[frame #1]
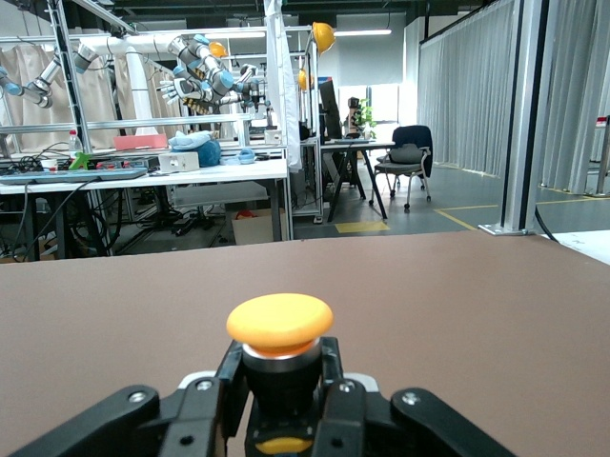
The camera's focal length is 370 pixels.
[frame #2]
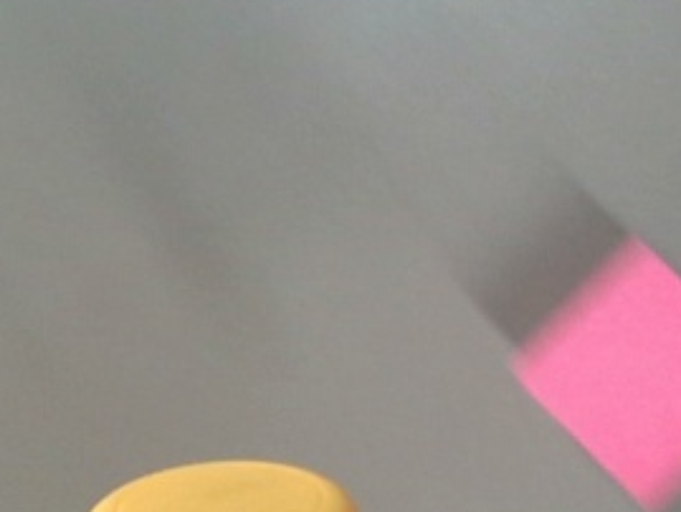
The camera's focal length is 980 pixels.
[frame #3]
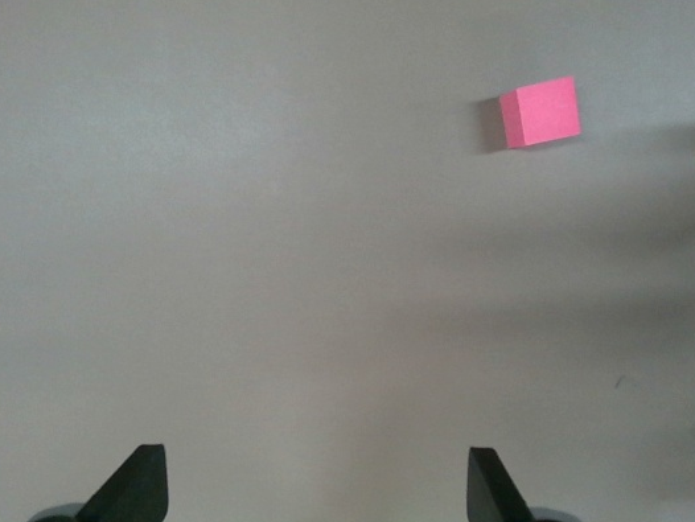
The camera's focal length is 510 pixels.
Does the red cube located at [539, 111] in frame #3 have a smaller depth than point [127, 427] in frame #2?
nope
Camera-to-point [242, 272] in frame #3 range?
624 millimeters
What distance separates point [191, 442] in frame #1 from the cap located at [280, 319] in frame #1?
45 millimeters
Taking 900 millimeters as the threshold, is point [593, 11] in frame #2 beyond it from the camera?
nope
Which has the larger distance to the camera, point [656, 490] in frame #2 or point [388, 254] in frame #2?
point [388, 254] in frame #2
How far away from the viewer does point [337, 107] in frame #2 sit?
401 millimeters
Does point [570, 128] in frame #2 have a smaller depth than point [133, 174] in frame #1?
yep
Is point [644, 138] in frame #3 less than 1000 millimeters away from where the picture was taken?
yep
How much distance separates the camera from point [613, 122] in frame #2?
372 millimeters
